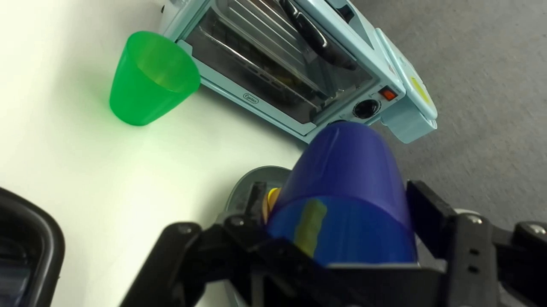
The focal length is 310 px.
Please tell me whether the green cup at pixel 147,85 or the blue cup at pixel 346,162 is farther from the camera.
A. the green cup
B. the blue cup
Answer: A. the green cup
